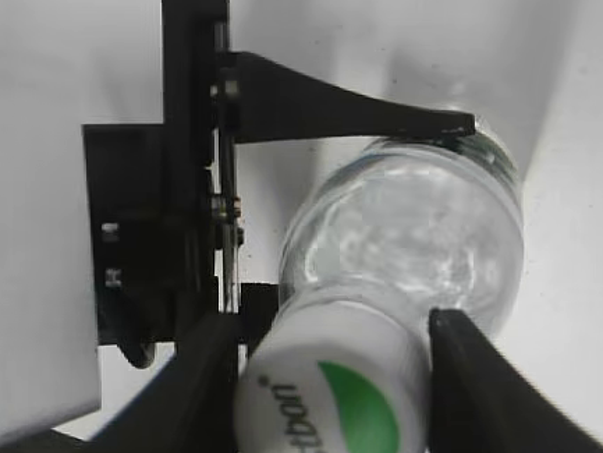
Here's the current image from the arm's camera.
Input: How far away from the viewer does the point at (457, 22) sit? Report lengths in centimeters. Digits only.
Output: 25.0
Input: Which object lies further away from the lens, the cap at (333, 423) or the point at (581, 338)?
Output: point at (581, 338)
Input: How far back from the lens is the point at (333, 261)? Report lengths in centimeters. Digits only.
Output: 16.5
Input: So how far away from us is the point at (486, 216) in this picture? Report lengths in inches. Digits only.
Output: 6.6
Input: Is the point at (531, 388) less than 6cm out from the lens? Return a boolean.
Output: false
